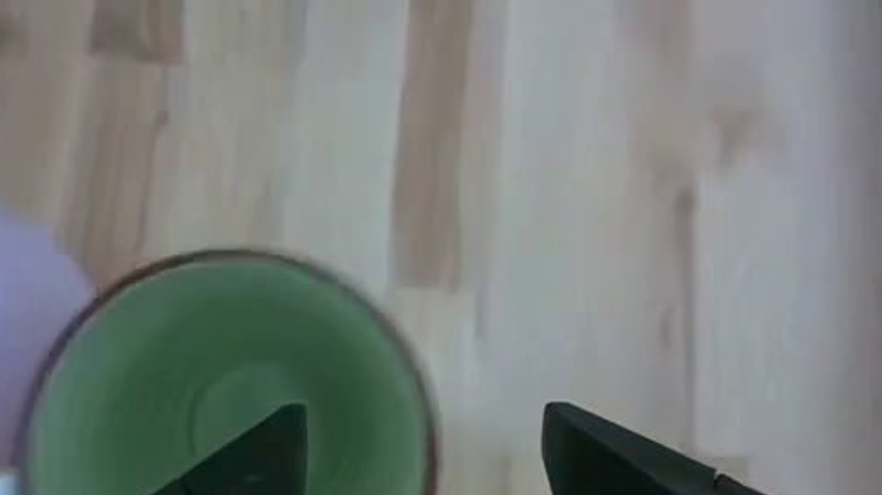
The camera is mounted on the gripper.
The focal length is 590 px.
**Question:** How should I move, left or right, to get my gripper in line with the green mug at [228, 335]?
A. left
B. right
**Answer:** A.

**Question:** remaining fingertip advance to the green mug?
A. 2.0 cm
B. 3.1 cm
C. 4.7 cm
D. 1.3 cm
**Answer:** C.

